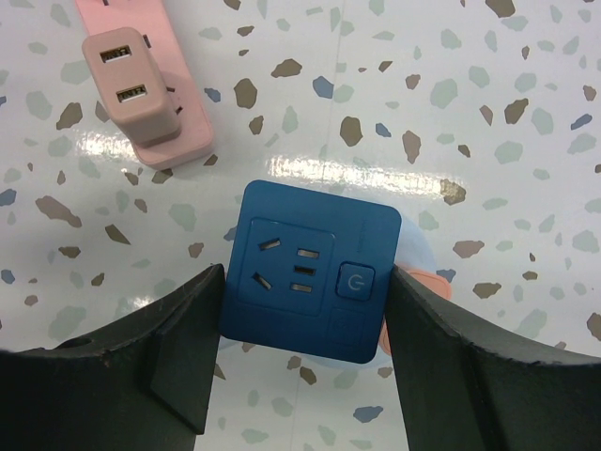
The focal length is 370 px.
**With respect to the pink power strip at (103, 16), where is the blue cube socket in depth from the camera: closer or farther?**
closer

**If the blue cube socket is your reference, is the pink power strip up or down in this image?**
up

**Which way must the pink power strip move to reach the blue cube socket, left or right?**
right

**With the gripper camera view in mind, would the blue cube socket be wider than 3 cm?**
Yes

